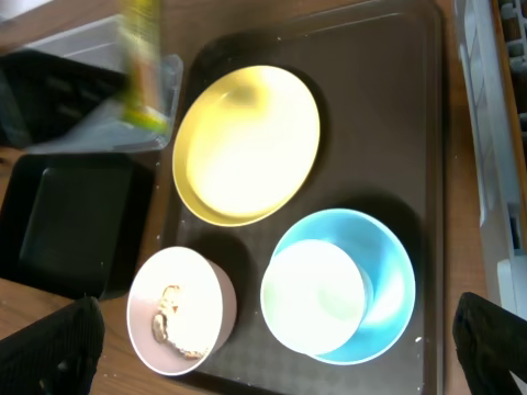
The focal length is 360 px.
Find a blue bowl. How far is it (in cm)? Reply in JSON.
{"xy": [342, 226], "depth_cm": 31.2}
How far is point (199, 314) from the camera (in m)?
0.369
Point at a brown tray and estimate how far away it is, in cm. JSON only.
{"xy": [360, 49], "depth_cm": 37.2}
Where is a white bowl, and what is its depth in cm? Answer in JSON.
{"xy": [178, 267], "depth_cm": 37.8}
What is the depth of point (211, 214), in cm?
39.5
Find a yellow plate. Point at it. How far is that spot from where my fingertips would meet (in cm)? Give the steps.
Where the fingertips would meet: pixel (270, 326), depth ~ 9.5 cm
Yellow plate: pixel (246, 144), depth ~ 40.7 cm
Ahead = object depth - fingertip depth = 40.7 - 9.5 = 31.2 cm
Right of the fingertips ~ -2.8 cm
Down from the fingertips ~ -9.4 cm
Distance = sqrt(ahead**2 + right**2 + down**2) = sqrt(31.2**2 + (-2.8)**2 + (-9.4)**2) = 32.7 cm
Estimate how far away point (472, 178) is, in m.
0.296
